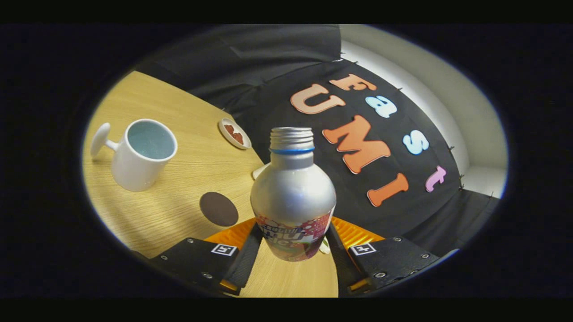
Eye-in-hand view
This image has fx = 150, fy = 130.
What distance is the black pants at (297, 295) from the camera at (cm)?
I'd need a view that shows the black pants, and this one doesn't.
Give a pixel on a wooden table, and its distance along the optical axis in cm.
(188, 116), 33.4 centimeters
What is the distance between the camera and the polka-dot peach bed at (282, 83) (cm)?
I don't see the polka-dot peach bed anywhere in the frame.
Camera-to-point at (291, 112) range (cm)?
Seen from the camera, the point at (291, 112) lies at a depth of 80.7 centimeters.
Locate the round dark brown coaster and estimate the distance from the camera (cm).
(218, 209), 26.7 centimeters
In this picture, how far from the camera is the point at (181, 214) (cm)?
The point at (181, 214) lies at roughly 16.8 centimeters from the camera.
